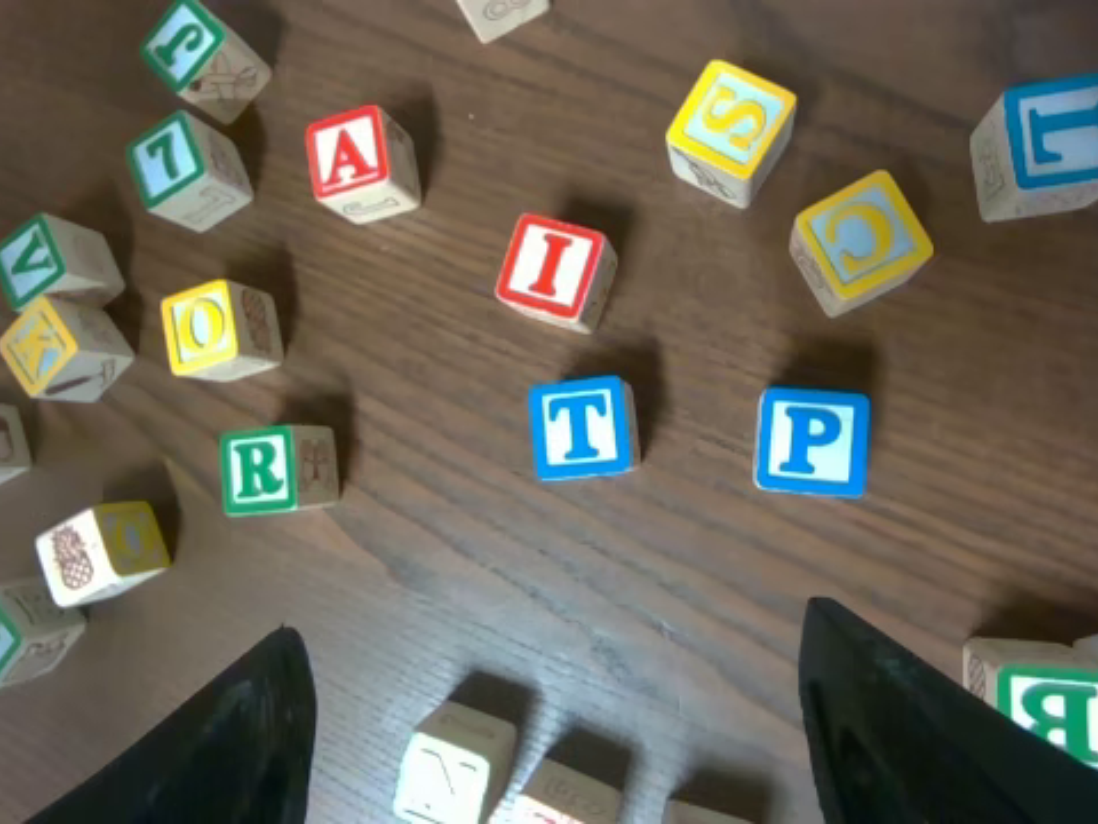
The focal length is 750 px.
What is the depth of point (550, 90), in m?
0.274
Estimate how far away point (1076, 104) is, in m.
0.203
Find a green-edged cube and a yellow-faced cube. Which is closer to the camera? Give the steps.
Green-edged cube: pixel (280, 458), depth ≈ 25.9 cm
Yellow-faced cube: pixel (858, 239), depth ≈ 21.5 cm
Comparison: 21.5 < 25.9
Closer: yellow-faced cube
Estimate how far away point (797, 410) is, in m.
0.217
